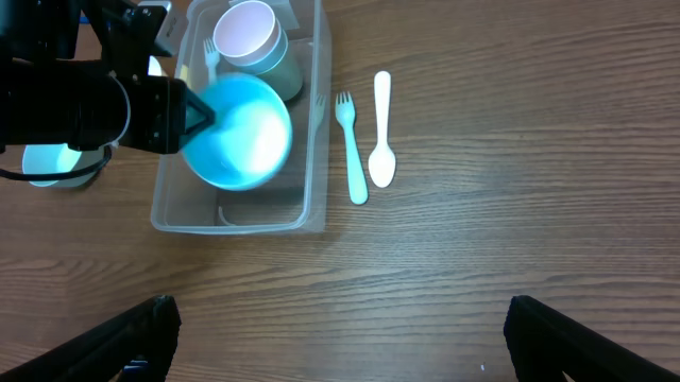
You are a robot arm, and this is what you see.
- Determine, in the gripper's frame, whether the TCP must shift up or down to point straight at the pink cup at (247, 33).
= up
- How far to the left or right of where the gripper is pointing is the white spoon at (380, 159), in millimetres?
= 52 right
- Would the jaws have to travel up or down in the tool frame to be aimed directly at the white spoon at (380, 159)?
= down
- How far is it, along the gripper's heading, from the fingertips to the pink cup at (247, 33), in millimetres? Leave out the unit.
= 355
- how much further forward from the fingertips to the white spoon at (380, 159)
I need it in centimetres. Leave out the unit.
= 33.1
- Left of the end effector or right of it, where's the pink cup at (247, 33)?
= left
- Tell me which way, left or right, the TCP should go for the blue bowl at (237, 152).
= left
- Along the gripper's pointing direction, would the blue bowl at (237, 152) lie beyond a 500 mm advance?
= No.
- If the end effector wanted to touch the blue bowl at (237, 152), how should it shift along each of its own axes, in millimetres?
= 117 left, 55 down, 308 forward
